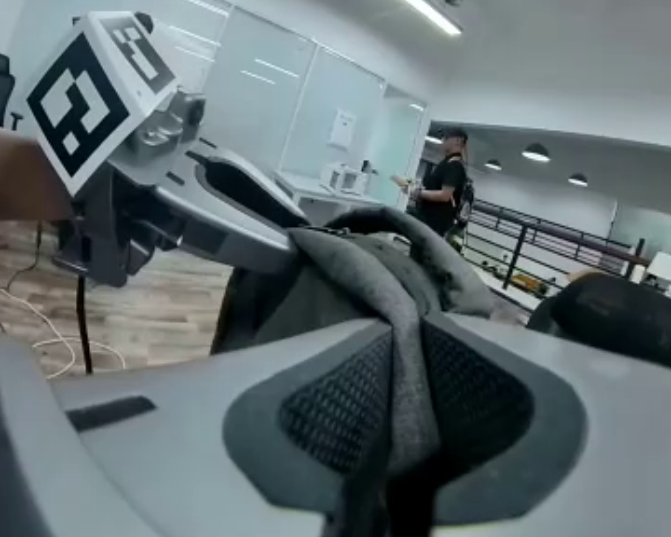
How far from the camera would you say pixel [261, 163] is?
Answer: around 3319 millimetres
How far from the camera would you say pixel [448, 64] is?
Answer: around 3532 millimetres
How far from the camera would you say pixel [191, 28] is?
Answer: around 2304 millimetres
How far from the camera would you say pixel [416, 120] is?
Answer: around 3919 millimetres
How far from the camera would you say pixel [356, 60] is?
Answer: around 3088 millimetres
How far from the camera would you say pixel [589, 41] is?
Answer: around 1614 millimetres
